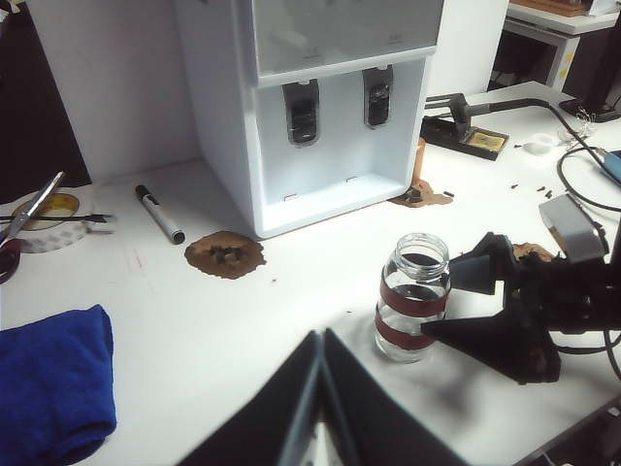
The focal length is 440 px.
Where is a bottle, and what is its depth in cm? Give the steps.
Pixel: (414, 285)
Edge pixels: (380, 292), (445, 303)
Size in the image = √((445 − 380)² + (303 − 292)²) = 66 px
True size ≈ 5.7 cm
Depth = focal length × true size / size in the image = 440 × 5.7 / 66 = 38.0 cm
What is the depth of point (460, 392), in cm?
42.4
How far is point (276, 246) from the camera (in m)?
0.59
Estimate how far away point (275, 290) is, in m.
0.53
